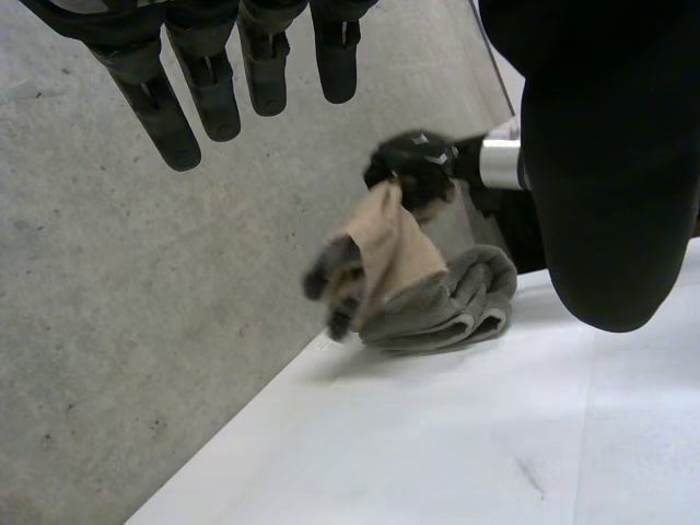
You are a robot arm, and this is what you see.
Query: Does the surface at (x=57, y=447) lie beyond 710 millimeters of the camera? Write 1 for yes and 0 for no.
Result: 0
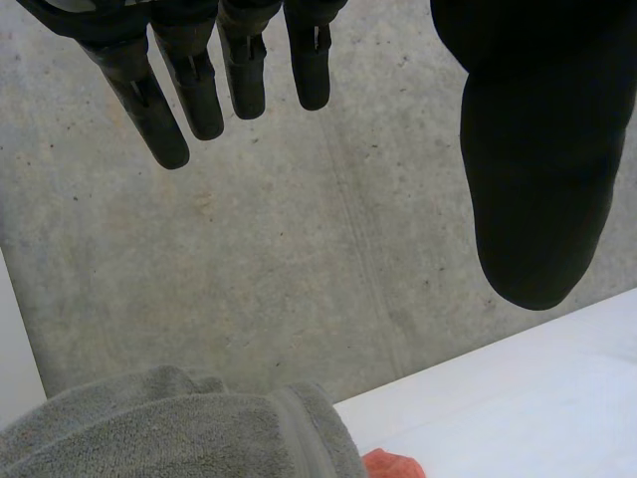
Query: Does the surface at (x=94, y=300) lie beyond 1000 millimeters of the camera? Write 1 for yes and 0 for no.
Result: 0
